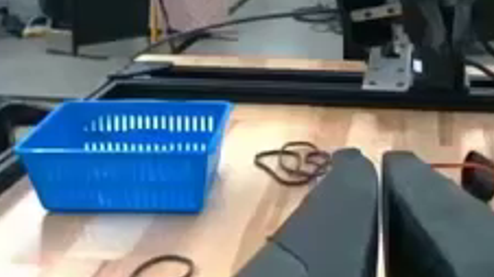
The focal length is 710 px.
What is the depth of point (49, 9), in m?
4.261
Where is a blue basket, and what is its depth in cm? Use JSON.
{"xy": [121, 155], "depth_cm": 52.6}
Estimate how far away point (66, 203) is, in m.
0.544
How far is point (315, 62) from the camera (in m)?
0.901
